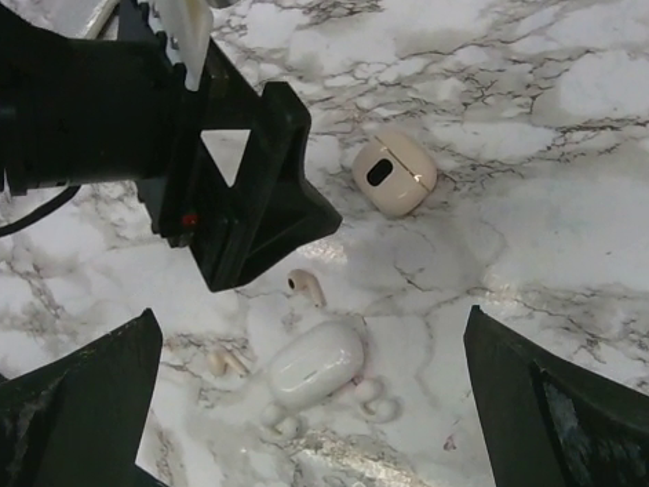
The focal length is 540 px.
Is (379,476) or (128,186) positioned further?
(128,186)

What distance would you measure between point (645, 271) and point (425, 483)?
0.17 meters

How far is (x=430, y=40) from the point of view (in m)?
0.37

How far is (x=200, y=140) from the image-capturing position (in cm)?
22.4

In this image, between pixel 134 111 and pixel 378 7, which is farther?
pixel 378 7

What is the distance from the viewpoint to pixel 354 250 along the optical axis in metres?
0.36

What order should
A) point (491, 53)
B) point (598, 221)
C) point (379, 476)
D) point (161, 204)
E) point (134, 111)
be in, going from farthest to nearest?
point (491, 53)
point (379, 476)
point (598, 221)
point (161, 204)
point (134, 111)

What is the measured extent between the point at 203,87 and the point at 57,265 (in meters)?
0.37

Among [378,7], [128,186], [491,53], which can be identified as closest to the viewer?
[491,53]

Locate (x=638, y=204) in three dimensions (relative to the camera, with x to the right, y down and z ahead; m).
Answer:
(0.170, -0.021, 0.289)

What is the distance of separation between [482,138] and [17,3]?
597mm

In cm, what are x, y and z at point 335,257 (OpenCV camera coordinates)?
(0.7, 0.9, 36.6)

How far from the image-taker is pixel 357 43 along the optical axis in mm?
401

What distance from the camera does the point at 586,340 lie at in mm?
284

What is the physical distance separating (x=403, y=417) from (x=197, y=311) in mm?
176

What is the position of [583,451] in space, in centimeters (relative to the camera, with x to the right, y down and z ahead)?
(3.8, 3.0, 7.7)

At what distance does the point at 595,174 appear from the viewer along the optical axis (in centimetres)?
30.3

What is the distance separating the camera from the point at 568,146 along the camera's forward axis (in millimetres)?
313

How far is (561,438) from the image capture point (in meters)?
0.09

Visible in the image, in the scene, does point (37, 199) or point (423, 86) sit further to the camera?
point (37, 199)

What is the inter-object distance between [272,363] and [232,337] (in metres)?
0.05

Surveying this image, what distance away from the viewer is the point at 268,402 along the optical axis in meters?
0.36

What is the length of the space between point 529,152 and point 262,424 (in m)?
0.24
